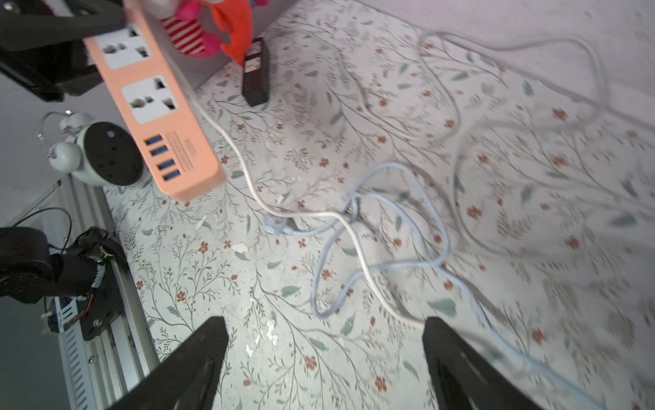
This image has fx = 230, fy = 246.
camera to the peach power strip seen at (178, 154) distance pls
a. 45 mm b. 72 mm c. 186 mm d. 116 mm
c. 186 mm
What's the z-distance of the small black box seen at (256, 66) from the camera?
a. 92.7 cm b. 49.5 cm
b. 49.5 cm
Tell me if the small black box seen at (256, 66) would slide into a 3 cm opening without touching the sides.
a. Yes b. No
b. No
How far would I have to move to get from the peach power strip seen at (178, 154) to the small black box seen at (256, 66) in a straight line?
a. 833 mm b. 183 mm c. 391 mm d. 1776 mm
c. 391 mm
